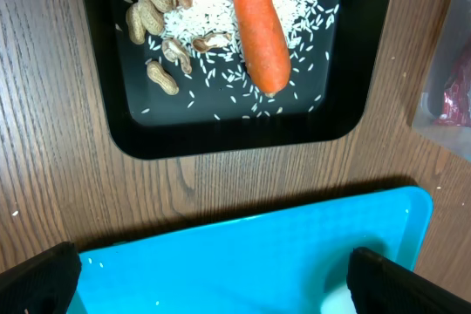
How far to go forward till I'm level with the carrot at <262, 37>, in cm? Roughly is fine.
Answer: Around 13 cm to go.
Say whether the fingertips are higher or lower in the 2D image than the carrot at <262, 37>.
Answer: The fingertips are lower in the 2D image.
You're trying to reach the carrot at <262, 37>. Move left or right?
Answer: Right, judging by the image.
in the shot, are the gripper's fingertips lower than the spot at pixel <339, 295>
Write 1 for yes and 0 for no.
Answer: 0.
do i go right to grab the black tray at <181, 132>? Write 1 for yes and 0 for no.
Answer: 0
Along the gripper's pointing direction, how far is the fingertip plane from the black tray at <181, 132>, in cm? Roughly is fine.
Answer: Roughly 14 cm.
